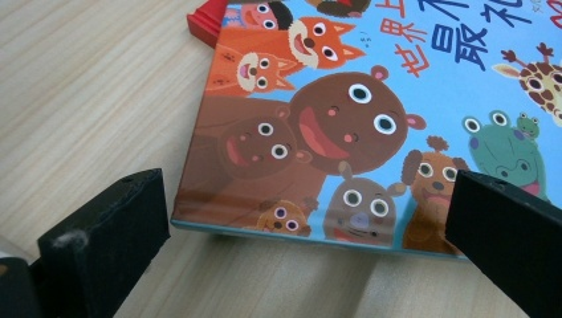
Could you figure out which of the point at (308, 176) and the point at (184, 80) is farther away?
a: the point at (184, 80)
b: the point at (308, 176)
a: the point at (184, 80)
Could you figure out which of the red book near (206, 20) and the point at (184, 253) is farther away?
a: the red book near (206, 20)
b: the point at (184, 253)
a: the red book near (206, 20)
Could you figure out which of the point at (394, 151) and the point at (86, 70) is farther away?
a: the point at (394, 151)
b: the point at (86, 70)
b: the point at (86, 70)
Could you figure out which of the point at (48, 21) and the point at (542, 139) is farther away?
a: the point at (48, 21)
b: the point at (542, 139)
a: the point at (48, 21)
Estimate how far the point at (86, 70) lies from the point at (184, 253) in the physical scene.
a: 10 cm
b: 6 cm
a: 10 cm
